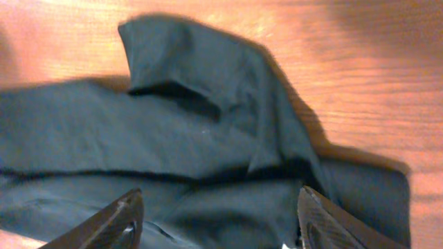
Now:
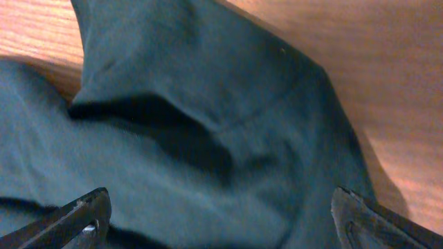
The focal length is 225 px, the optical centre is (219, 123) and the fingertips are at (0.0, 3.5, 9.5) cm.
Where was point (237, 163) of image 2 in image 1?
[222, 112]
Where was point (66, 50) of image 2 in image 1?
[117, 67]
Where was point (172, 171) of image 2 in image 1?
[187, 119]
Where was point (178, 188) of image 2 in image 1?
[191, 130]
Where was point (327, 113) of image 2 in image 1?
[267, 74]
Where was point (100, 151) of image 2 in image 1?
[146, 113]
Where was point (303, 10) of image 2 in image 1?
[247, 23]
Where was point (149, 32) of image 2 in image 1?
[167, 47]
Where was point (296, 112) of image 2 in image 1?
[250, 77]
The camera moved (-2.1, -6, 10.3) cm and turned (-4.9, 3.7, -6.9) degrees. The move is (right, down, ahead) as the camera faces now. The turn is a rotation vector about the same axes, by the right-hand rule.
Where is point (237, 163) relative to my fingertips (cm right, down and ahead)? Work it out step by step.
Same point in image 1: (222, 112)
Lens distortion: small
Corrected for the turn = (222, 112) rotated by (4.9, -3.7, 6.9) degrees = (210, 92)
Parallax in y = 92 - 163 = -71 px
Pixels from centre = 92 - 123 = -31 px
Depth = (focal length * move down - pixels from centre * move ahead) / parallax = (225 * (-6) - (-31) * 10.3) / (-71) = (-1350 - (-319.3)) / (-71) = -1030.7 / (-71) = 14.5 cm
Right of the camera = (x - centre x) * depth / focal length = (237 - 219) * 14.5 / 225 = 1.2 cm
Down from the camera = (y - centre y) * depth / focal length = (163 - 123) * 14.5 / 225 = 2.6 cm
Offset = (right, down, depth) - fingertips = (1.2, 2.6, 14.5) - (0.0, 3.5, 9.5) = (1.2, -0.9, 5.0) cm
If I closed now, would that point be between the fingertips? no
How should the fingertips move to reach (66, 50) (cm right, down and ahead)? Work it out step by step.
Same point in image 1: (117, 67)
Lens distortion: small
Corrected for the turn = (117, 67) rotated by (4.9, -3.7, 6.9) degrees = (105, 30)
Parallax in x = 105 - 66 = 39 px
Pixels from centre = 105 - 219 = -114 px
Depth = (focal length * move right - pixels from centre * move ahead) / parallax = (225 * (-2.1) - (-114) * 10.3) / 39 = (-472.5 - (-1174.2)) / 39 = 701.7 / 39 = 18.0 cm
Right of the camera: about -12.4 cm
Down from the camera: about -5.9 cm
Offset = (right, down, depth) - fingertips = (-12.4, -5.9, 18.0) - (0.0, 3.5, 9.5) = (-12.4, -9.4, 8.5) cm
If I closed now, would that point be between the fingertips? no
